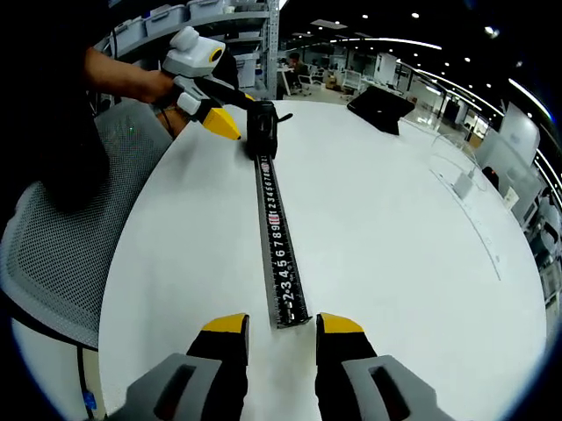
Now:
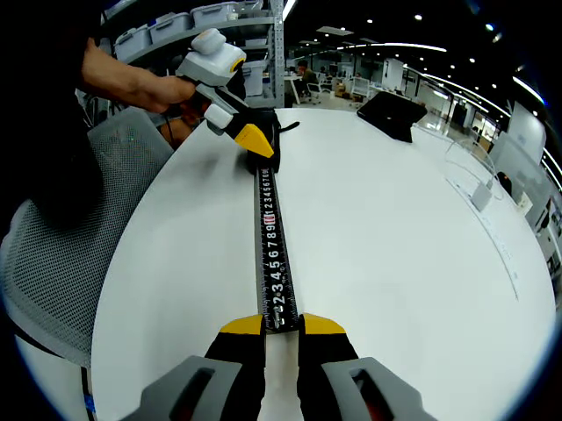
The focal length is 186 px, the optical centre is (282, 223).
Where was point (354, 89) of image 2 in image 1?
[345, 82]
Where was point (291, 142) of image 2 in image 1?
[285, 133]
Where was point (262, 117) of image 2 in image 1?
[262, 109]
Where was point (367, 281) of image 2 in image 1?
[357, 252]
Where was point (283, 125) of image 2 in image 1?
[279, 117]
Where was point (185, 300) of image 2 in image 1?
[197, 271]
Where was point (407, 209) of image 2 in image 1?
[392, 194]
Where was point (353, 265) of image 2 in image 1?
[344, 238]
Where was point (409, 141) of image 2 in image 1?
[396, 134]
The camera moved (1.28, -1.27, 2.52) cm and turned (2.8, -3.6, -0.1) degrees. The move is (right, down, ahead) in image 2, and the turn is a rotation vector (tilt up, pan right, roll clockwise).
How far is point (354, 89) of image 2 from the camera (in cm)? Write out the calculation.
Same point in image 1: (345, 82)
Lens distortion: too large to triangulate
Depth ≈ 335.5 cm
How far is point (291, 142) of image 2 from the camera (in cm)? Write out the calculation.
Same point in image 1: (285, 133)
Lens distortion: too large to triangulate
Depth ≈ 33.0 cm
